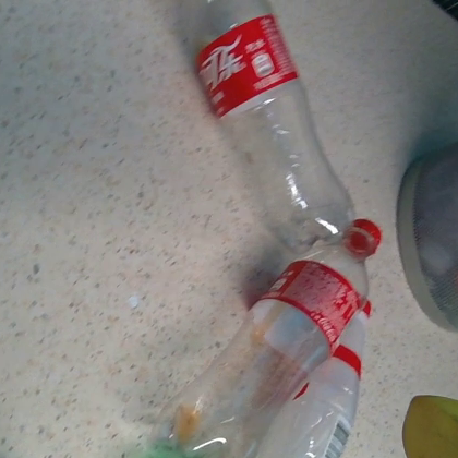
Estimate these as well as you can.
**Question:** If this image were a map with north pointing down, which of the long red-labelled bottle at 268,131 or the white-labelled bottle at 323,436 would lie further north?
**Answer:** The white-labelled bottle

**Question:** For the shortest reach from an image edge to the white-labelled bottle at 323,436, should the arm enter from the left or right edge?
**Answer:** Right

**Question:** If you slide a card upward over the picture from the bottom, which of the white-labelled bottle at 323,436 or the long red-labelled bottle at 268,131 disappears sooner?
**Answer:** The white-labelled bottle

**Question:** Would the white-labelled bottle at 323,436 be cut away before the middle if you cropped the photo bit by bit from its left side?
**Answer:** No

